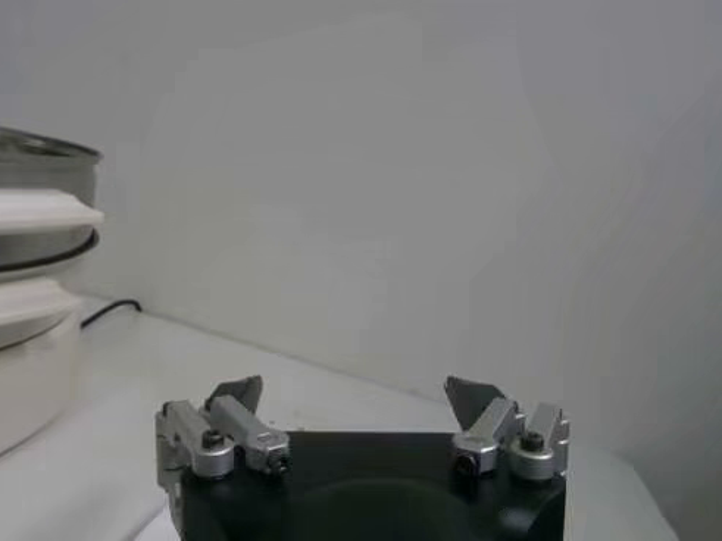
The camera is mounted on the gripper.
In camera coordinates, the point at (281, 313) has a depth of 60.5cm.
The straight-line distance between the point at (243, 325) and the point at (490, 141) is 37.1cm.
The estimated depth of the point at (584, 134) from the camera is 48.6cm.
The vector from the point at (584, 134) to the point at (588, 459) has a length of 33.6cm.
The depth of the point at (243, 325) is 62.1cm.
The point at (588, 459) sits 52.0cm from the camera.
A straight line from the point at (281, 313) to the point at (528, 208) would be 31.4cm long.
